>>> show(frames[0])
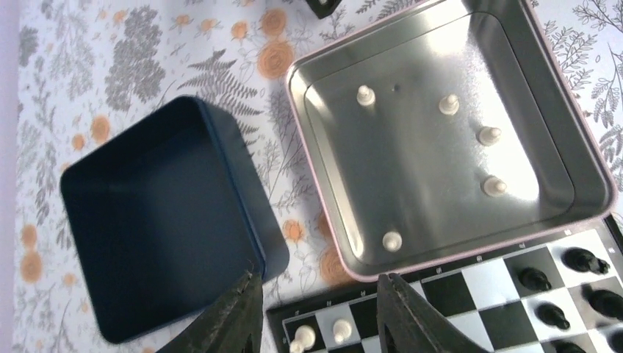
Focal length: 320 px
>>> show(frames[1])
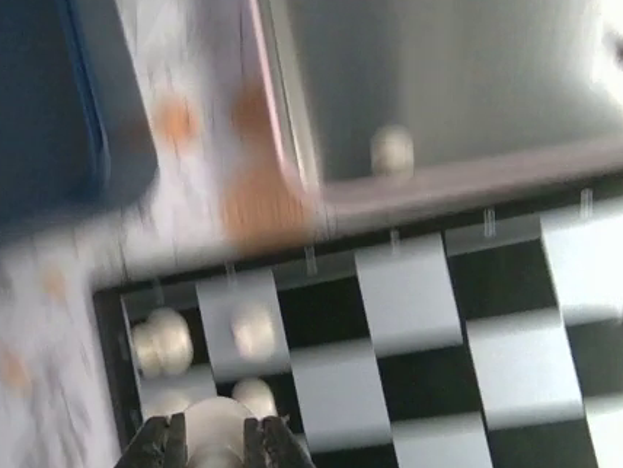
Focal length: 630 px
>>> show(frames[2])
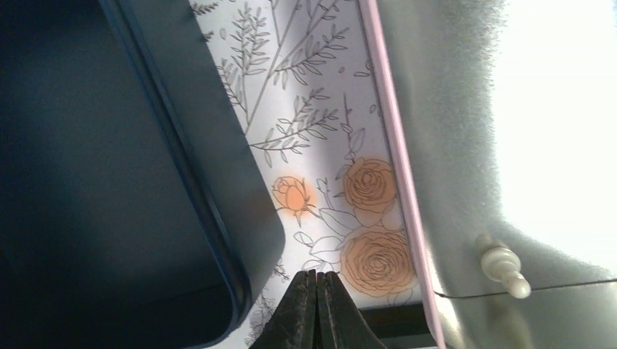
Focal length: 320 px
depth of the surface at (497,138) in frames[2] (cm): 13.0
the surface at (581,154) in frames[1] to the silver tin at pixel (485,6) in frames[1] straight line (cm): 6.5
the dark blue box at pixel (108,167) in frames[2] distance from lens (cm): 17.6
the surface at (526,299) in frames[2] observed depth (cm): 13.8
